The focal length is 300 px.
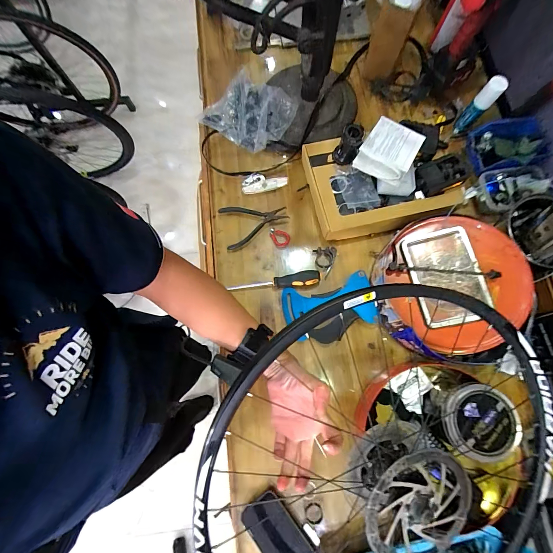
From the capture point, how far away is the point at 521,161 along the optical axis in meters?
0.68

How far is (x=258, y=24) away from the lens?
0.47m

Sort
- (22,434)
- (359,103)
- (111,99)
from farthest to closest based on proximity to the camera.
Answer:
(111,99) > (359,103) > (22,434)

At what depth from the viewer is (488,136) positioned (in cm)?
70.3

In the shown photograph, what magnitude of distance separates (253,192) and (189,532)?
1.40 metres

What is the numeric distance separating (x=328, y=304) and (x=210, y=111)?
2.024ft

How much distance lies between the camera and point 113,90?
4.685 ft

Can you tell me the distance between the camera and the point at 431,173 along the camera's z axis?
2.182ft

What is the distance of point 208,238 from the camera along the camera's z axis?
0.74m

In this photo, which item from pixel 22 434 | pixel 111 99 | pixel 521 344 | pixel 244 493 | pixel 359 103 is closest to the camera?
pixel 22 434

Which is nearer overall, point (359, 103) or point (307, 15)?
point (307, 15)

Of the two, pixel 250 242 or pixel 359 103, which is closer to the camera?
pixel 250 242

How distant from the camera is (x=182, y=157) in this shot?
64.31 inches

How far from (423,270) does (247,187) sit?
0.44 meters

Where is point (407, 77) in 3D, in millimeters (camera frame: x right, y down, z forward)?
(338, -517, 765)

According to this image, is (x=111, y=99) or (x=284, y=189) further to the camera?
(x=111, y=99)

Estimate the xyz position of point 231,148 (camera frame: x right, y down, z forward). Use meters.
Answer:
(-0.114, -0.323, 0.745)

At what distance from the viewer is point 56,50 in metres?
1.29

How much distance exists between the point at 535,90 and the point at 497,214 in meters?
0.32

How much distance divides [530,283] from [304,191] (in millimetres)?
504

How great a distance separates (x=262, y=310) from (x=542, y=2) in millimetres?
925

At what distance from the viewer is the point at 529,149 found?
0.68 meters

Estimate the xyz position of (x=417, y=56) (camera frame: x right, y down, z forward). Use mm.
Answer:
(389, -609, 816)
